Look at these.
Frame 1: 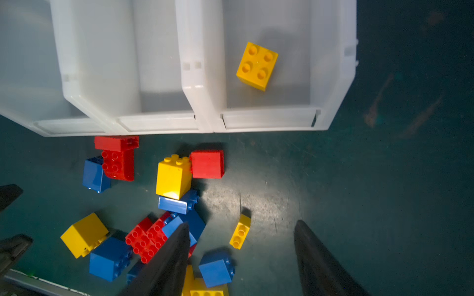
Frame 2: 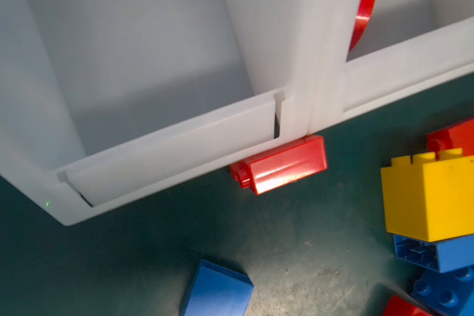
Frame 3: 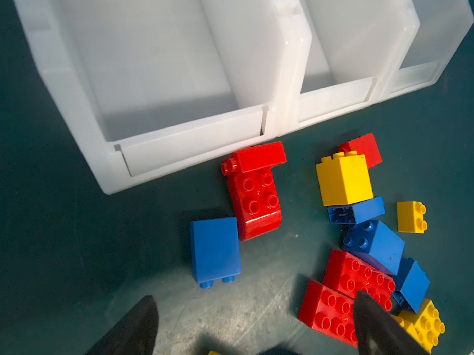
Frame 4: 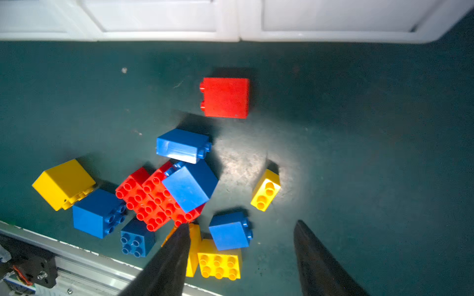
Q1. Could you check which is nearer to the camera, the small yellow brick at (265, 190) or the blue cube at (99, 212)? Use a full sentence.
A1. Of the small yellow brick at (265, 190) and the blue cube at (99, 212), the shallower in depth is the small yellow brick.

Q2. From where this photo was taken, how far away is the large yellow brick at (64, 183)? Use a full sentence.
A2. The distance from the camera to the large yellow brick at (64, 183) is 18.7 centimetres.

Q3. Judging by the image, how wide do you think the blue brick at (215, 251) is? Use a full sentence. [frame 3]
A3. A gripper closing on the blue brick at (215, 251) needs an opening of about 3.3 centimetres.

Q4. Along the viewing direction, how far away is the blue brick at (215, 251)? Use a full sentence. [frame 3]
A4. The camera sees the blue brick at (215, 251) at a depth of 15.7 centimetres.

